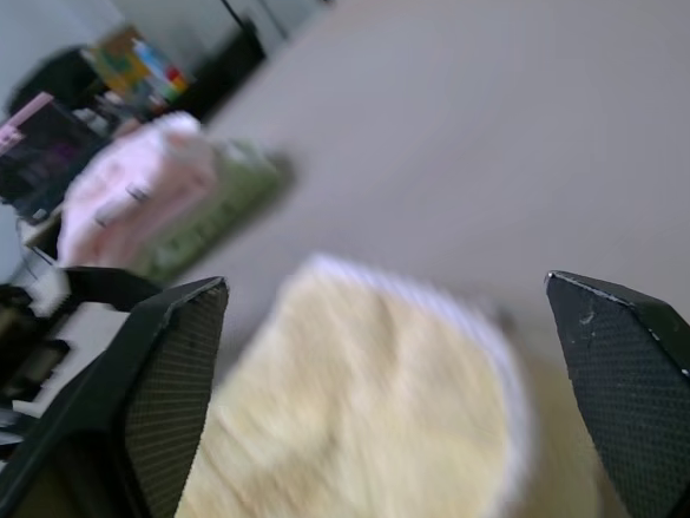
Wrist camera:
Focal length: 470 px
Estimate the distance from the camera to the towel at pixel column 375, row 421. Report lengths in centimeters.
18.3 centimeters

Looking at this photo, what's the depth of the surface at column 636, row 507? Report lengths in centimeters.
7.1 centimeters

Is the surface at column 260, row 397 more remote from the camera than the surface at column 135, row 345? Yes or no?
Yes

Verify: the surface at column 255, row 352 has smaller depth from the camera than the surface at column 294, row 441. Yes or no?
No

